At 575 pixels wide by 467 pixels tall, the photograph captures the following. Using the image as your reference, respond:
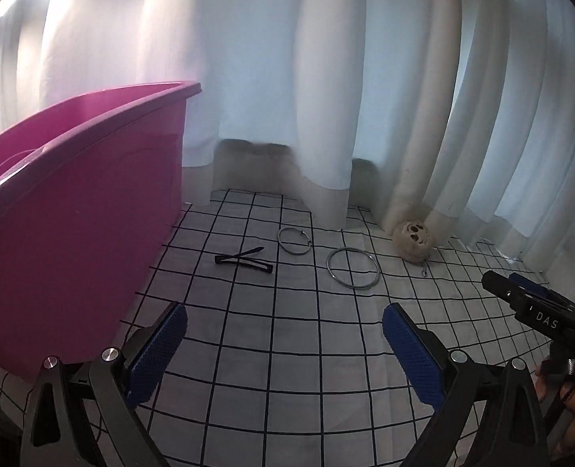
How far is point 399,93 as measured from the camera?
29.5cm

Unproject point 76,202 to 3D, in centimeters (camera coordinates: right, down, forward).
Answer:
(-13.0, -1.9, 10.9)

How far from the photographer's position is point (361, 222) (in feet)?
1.30

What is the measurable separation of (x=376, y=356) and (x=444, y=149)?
300 millimetres

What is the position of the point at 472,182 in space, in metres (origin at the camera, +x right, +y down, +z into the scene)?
(0.292, -0.081, 0.301)

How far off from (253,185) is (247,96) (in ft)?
0.50

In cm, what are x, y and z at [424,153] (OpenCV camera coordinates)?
(18.8, -11.0, 28.7)

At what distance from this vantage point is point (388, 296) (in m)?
0.28

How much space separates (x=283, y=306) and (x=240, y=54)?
353mm

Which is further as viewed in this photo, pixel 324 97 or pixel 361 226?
pixel 361 226

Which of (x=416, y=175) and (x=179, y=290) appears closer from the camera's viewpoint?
(x=179, y=290)

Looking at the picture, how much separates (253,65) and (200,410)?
1.398 ft

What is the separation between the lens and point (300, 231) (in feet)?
1.16

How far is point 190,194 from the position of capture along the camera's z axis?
35.5 centimetres

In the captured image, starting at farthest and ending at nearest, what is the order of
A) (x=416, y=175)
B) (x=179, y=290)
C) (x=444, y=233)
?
(x=444, y=233)
(x=416, y=175)
(x=179, y=290)

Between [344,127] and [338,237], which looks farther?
[338,237]

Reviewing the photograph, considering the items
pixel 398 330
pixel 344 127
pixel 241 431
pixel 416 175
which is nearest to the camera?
pixel 398 330

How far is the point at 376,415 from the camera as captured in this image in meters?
0.17

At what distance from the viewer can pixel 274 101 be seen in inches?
13.31

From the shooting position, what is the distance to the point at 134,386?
55 mm

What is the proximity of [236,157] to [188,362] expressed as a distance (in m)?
0.32

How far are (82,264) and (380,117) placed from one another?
16.45 inches

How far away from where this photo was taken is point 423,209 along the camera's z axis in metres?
0.36
